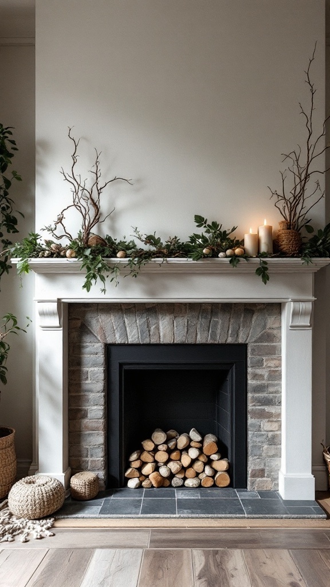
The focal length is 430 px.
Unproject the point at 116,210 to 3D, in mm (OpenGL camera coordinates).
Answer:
(-292, 493, -2549)

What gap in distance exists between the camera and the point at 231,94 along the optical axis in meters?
2.54

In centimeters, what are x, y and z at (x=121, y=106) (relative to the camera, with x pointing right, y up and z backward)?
(-26, 112, -255)

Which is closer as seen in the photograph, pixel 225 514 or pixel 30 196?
pixel 225 514

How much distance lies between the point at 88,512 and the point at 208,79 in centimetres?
255

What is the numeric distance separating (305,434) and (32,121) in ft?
8.59

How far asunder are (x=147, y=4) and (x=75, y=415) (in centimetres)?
249

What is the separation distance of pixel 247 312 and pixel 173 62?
155 cm

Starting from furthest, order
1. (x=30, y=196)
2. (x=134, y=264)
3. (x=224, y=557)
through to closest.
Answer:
(x=30, y=196) > (x=134, y=264) > (x=224, y=557)

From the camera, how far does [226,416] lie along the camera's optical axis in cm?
269

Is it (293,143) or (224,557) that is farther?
(293,143)

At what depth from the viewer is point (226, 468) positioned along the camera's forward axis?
103 inches

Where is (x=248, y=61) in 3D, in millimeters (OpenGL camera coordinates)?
(493, 1371, -2529)

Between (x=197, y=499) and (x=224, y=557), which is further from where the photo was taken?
(x=197, y=499)

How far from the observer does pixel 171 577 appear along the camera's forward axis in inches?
71.2

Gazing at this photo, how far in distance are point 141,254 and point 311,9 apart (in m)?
1.76

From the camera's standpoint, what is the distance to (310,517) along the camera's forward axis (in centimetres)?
230

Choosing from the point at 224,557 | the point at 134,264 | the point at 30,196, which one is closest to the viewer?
the point at 224,557

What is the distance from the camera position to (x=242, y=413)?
2.58 metres

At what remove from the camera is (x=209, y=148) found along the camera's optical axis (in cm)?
254

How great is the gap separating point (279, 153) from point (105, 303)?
1.37 meters

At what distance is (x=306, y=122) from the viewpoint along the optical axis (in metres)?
2.52

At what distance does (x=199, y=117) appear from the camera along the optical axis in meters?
2.54
